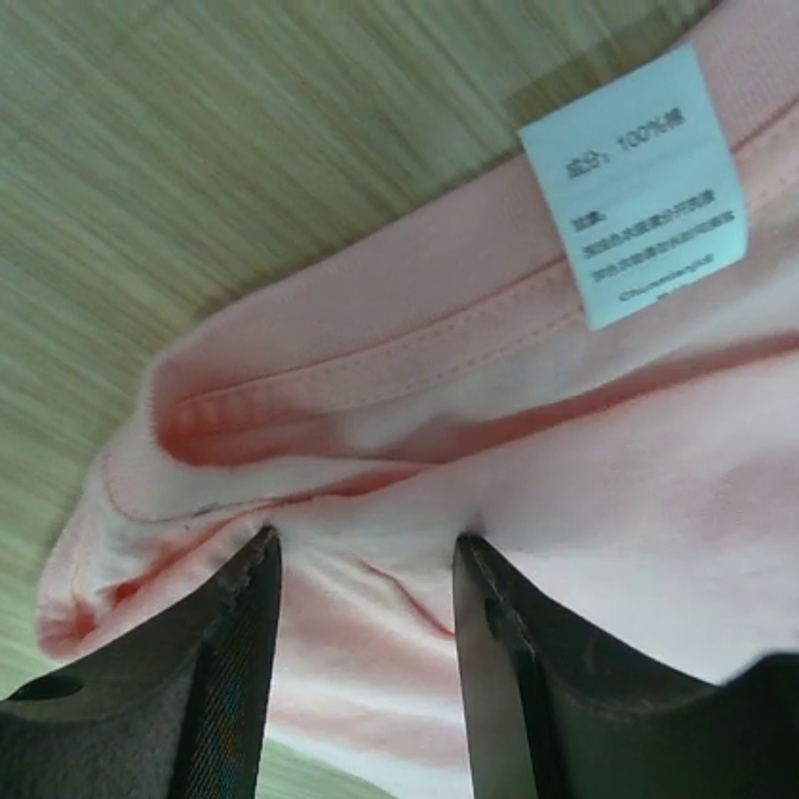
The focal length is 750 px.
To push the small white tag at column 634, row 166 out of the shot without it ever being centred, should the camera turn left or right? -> left
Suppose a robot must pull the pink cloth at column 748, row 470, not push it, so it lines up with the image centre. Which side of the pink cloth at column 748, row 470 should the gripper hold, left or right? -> left
